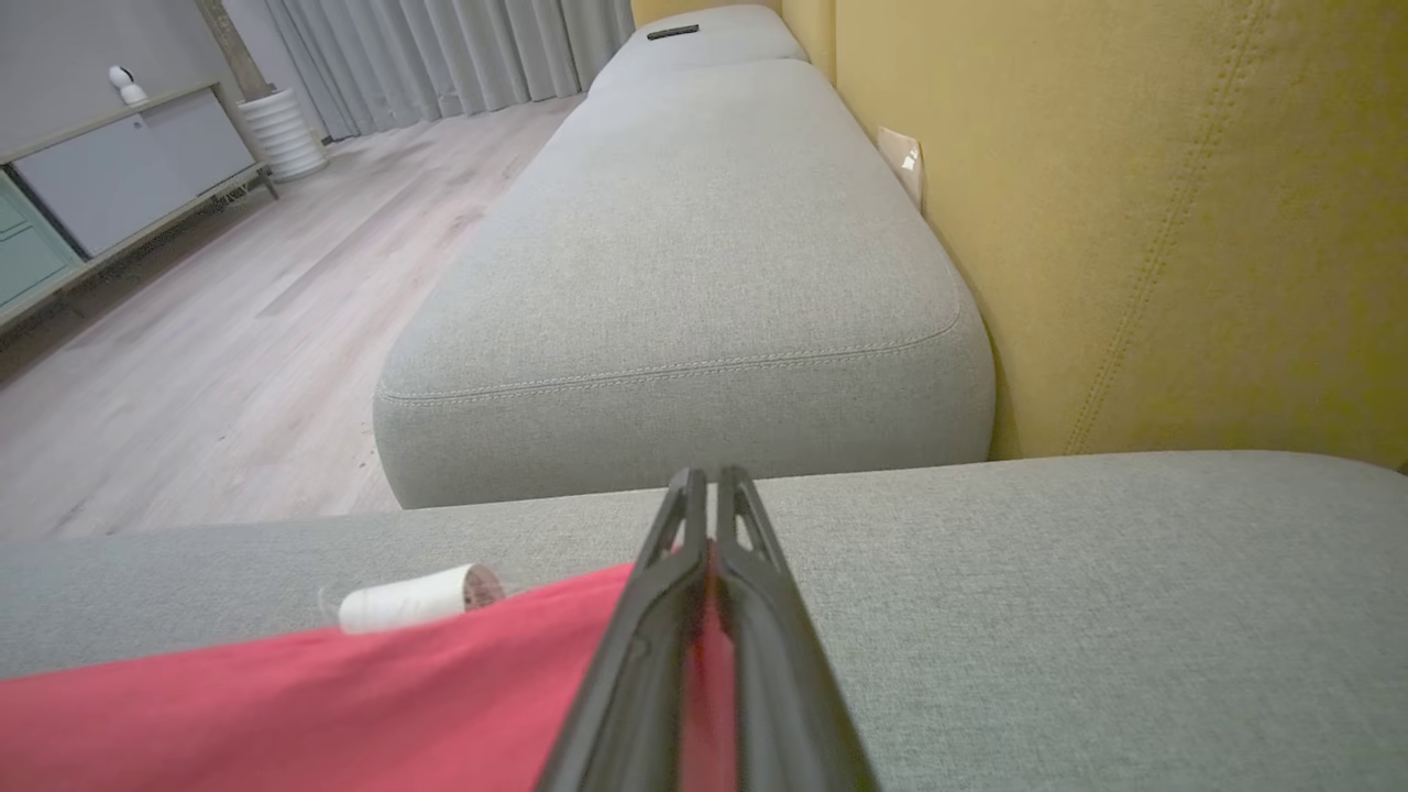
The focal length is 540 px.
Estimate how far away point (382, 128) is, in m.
3.313
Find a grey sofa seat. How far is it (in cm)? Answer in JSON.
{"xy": [701, 309], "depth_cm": 45.3}
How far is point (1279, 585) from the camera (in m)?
0.206
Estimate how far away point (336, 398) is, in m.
1.109
